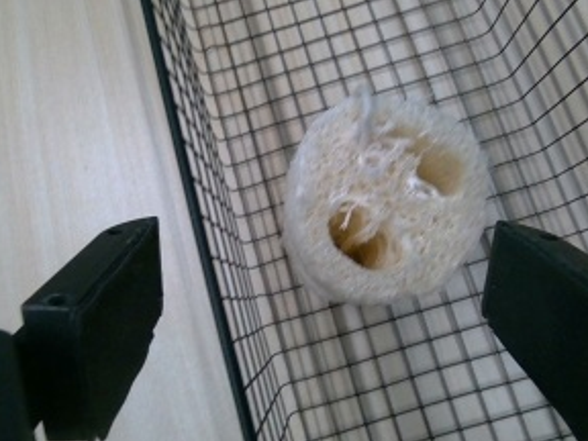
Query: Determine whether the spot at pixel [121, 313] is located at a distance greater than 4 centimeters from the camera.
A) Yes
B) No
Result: A)
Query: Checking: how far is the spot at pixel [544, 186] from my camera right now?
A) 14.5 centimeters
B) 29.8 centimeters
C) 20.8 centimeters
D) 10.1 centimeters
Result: C)
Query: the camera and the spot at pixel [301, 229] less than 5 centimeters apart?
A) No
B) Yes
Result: A)
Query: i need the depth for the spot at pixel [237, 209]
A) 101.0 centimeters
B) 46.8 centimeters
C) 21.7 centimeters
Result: C)
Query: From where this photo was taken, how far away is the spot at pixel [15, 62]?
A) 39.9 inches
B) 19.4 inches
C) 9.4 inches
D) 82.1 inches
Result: C)
